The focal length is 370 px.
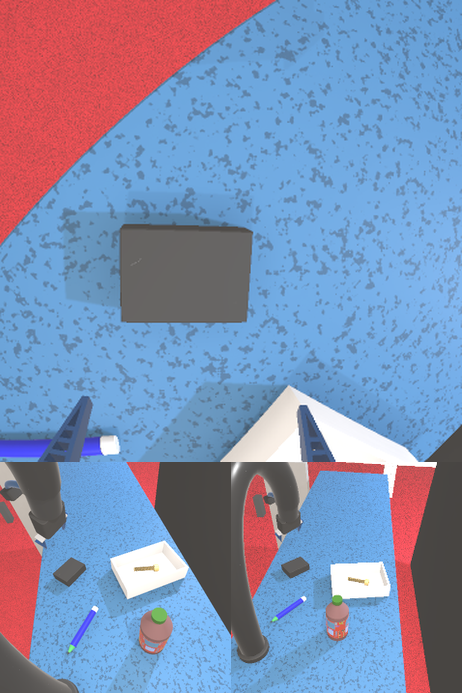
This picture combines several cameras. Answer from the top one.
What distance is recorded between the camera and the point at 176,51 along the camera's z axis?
1091 mm

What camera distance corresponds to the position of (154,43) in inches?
42.30

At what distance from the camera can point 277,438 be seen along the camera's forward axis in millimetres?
274

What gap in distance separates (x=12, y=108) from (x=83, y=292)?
3.473 ft

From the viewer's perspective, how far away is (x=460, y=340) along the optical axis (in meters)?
0.353

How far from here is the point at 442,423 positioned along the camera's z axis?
370 mm

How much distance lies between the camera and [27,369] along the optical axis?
26.8cm

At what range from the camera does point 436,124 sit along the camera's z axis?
1.022 ft

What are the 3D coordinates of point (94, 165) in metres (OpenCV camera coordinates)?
(-0.103, -0.051, 0.261)

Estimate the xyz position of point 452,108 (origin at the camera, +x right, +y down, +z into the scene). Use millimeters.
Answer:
(226, -129, 313)

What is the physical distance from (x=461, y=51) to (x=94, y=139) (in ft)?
3.384

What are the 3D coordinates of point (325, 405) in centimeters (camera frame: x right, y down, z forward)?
(9.6, 17.3, 32.7)

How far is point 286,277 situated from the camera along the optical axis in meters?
0.301

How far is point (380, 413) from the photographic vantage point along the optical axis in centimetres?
34.3

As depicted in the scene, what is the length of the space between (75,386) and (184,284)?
0.144 meters
